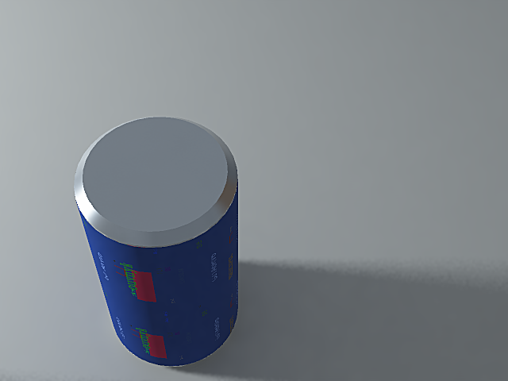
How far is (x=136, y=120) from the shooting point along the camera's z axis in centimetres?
31.8

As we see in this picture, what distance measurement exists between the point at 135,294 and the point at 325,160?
182mm

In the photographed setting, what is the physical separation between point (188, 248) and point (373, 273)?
6.10 inches

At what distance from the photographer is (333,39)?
527mm

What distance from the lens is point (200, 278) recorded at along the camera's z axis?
0.316 metres

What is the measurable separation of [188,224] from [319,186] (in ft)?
0.579

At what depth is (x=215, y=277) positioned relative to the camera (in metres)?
0.326

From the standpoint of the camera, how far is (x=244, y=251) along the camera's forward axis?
1.390ft

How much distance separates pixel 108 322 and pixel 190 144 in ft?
0.436

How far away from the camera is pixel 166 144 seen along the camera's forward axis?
31.1 cm

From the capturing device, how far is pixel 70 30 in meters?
0.528

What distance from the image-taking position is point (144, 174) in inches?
11.87

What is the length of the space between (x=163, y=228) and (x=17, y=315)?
0.153 meters

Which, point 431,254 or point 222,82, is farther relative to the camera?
point 222,82

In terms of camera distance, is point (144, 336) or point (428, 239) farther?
point (428, 239)

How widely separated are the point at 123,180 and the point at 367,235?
179 millimetres

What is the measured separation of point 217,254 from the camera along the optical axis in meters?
0.312

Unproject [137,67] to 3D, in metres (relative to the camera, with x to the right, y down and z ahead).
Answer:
(-0.078, -0.083, 0.508)

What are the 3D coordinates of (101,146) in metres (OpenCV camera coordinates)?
(-0.063, -0.018, 0.310)

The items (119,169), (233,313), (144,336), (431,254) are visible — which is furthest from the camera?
(431,254)

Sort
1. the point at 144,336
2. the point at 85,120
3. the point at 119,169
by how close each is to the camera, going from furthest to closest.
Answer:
the point at 85,120 > the point at 144,336 > the point at 119,169

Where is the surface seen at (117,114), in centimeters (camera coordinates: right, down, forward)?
(-8.7, -4.8, 48.2)

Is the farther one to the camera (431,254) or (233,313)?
(431,254)
